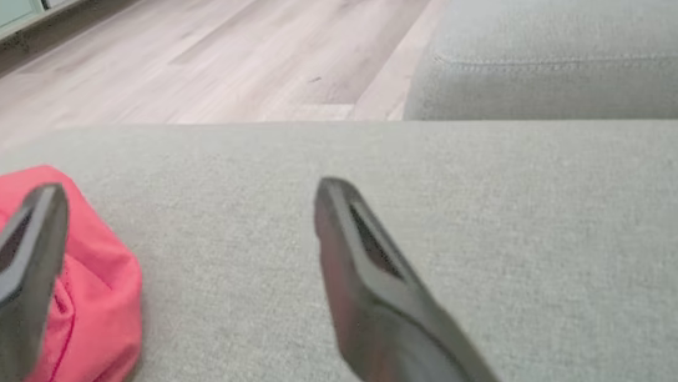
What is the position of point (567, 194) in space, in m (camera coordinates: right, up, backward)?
(0.107, -0.001, -0.331)

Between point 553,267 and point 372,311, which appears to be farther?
point 553,267

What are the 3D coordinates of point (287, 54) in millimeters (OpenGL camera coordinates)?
(-145, 389, -1755)

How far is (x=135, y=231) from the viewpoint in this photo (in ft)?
1.163

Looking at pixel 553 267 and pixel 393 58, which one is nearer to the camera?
pixel 553 267

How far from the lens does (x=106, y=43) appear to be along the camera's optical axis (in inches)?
88.66

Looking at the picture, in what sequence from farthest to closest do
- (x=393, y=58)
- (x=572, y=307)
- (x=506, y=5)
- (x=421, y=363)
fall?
(x=393, y=58)
(x=506, y=5)
(x=572, y=307)
(x=421, y=363)

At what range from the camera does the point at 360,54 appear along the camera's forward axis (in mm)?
1649

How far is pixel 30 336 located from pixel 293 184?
0.983ft

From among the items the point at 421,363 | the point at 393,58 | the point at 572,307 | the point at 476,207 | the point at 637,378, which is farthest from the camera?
the point at 393,58

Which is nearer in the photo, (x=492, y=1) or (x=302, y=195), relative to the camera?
(x=302, y=195)

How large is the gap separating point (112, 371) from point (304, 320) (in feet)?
0.277

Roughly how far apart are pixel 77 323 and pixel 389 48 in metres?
1.498

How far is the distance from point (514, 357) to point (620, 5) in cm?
47.8

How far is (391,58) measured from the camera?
5.228ft

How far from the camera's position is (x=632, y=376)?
231 mm

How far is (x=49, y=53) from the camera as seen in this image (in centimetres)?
232.3

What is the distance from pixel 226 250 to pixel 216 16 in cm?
210.1

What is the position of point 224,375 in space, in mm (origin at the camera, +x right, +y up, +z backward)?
(-46, -75, -252)

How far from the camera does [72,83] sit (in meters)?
1.895

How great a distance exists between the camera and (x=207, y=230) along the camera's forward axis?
0.345 metres

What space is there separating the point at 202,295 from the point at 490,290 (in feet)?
0.415

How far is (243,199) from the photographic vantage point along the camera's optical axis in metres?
0.371
